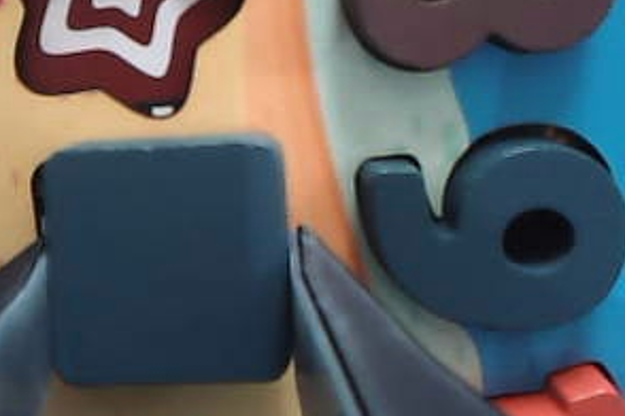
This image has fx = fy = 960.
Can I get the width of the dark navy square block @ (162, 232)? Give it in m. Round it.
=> 0.03m.
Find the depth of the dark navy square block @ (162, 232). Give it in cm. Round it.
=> 12cm.
